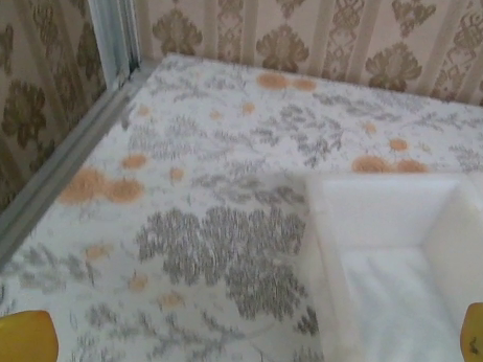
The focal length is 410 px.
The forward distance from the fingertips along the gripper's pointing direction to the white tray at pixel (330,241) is 14 centimetres.
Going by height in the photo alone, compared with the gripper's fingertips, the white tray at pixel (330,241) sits higher.
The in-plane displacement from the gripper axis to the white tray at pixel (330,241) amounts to 5 centimetres to the right and 7 centimetres down.
